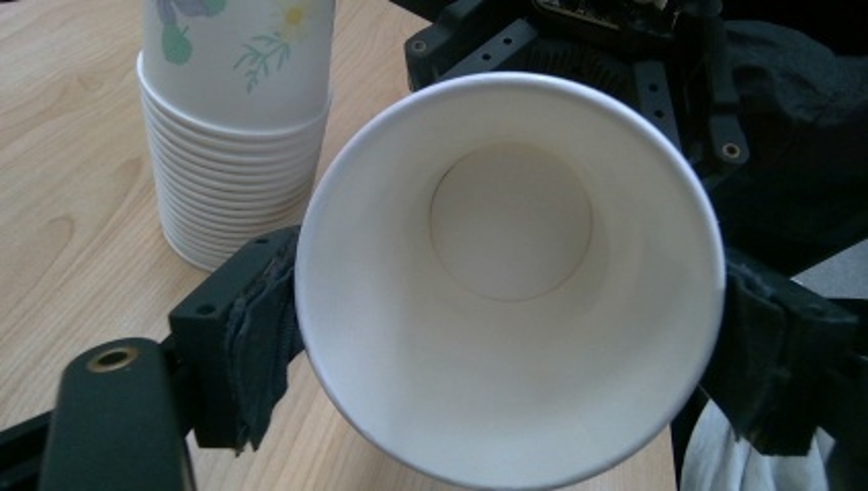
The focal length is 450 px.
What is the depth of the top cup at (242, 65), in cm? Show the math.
True size ≈ 6.2 cm
Endpoints: (144, 65), (328, 65)
Size in pixels = 328 - 144 = 184 px
Distance = focal length · true size / size in pixels = 450 · 6.2 / 184 = 15.2 cm
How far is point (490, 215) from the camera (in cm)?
12.7
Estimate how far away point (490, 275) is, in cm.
13.6
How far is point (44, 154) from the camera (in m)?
0.23
